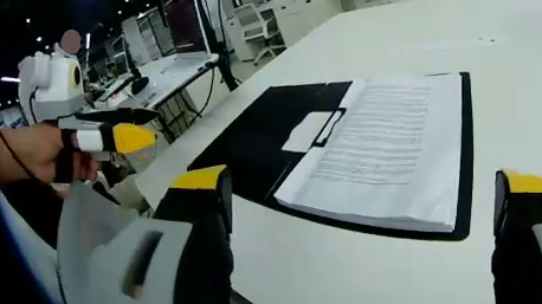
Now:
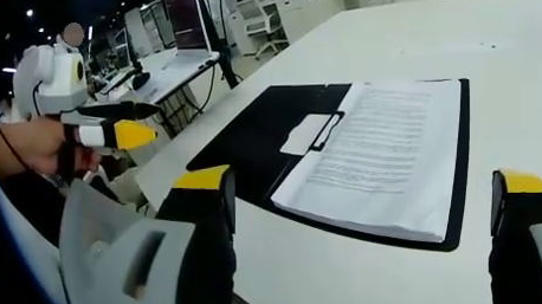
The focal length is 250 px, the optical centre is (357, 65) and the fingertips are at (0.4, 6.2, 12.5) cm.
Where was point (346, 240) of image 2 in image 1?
[351, 234]
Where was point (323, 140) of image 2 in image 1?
[326, 136]
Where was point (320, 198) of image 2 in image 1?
[324, 192]
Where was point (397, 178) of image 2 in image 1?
[402, 169]
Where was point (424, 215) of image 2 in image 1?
[432, 205]
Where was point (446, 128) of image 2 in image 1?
[448, 120]
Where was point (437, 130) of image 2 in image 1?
[439, 122]
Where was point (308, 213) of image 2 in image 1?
[313, 209]
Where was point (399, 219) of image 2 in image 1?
[407, 210]
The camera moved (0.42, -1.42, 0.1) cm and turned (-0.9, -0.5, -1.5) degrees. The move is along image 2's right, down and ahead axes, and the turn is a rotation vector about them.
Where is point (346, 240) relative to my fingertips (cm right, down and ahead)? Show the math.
Same point in image 1: (351, 234)
Lens distortion: too large to triangulate
Estimated depth ≈ 21.9 cm
Right of the camera ≈ -1.3 cm
Down from the camera ≈ 18.6 cm
Offset = (right, down, depth) - fingertips = (-1.3, 18.6, 21.9) - (0.4, 6.2, 12.5) = (-1.7, 12.4, 9.4) cm
Between the fingers? no
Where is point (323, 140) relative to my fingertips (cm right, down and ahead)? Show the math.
Same point in image 1: (326, 136)
Lens distortion: small
Without the rotation = (326, 136) rotated by (0.9, 0.5, 1.5) degrees = (327, 131)
Parallax in y = 131 - 140 = -9 px, too small to triangulate
Estimated depth ≈ 37.7 cm
Right of the camera ≈ -5.4 cm
Down from the camera ≈ 11.6 cm
Offset = (right, down, depth) - fingertips = (-5.4, 11.6, 37.7) - (0.4, 6.2, 12.5) = (-5.8, 5.4, 25.2) cm
Between the fingers? no
